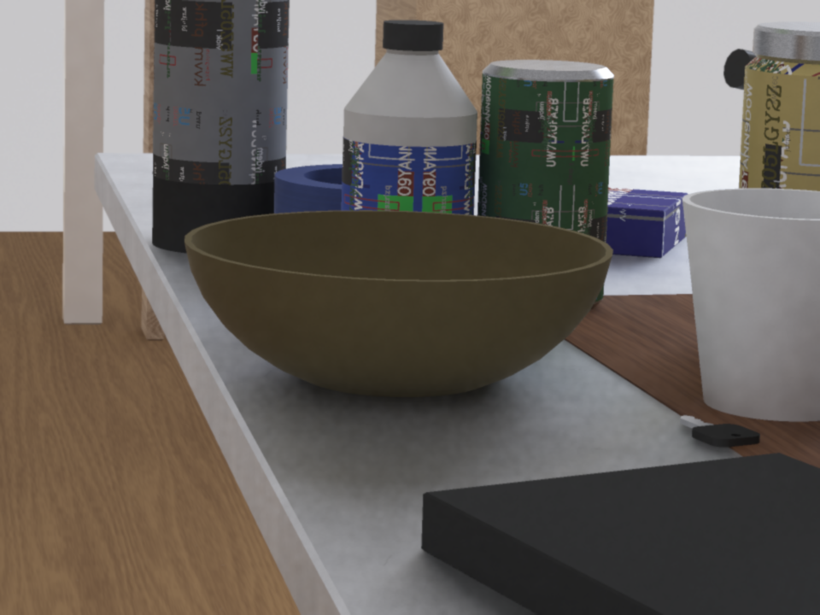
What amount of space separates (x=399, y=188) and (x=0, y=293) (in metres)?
3.701

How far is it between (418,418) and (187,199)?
403 mm

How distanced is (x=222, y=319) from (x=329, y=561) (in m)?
0.258

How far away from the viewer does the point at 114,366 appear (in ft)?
13.704

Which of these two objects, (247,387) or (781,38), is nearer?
(247,387)

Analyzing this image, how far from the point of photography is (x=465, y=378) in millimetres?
1010

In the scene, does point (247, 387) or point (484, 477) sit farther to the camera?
point (247, 387)

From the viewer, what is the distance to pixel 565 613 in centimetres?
72.6

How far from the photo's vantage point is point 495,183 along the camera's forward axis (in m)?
1.208

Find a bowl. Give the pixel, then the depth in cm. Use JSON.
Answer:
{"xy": [397, 315], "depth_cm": 97.1}

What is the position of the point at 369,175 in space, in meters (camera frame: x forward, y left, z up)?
(1.191, 0.020, 0.065)

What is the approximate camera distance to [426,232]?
1.143m

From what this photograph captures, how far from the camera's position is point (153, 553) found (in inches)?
121.95

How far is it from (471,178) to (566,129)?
0.176 ft

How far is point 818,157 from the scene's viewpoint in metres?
1.112

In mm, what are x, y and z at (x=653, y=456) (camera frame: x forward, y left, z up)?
(940, -94, -58)

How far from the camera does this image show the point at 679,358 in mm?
1119

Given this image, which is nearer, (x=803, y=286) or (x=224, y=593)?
(x=803, y=286)
